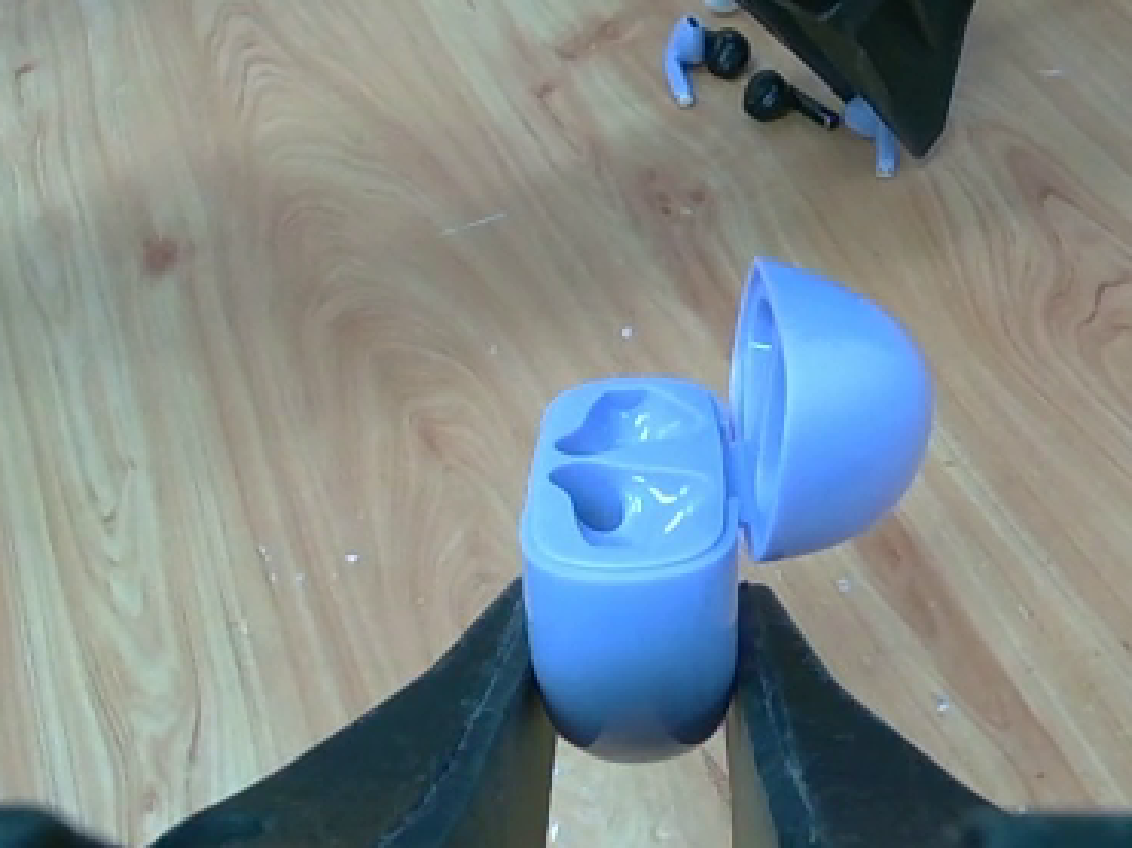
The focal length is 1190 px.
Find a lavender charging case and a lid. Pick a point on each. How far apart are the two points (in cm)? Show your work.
Lavender charging case: pixel (654, 477), depth ≈ 11.6 cm
Lid: pixel (831, 379), depth ≈ 10.4 cm
Offset across the image ≈ 1.8 cm
Depth offset = 11.6 - 10.4 = 1.2 cm
Total distance = sqrt(offset across the image^2 + depth offset^2) = sqrt(1.8^2 + 1.2^2) = 2.2 cm
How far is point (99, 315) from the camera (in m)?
0.376
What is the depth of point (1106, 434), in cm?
32.0
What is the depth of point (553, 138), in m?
0.403
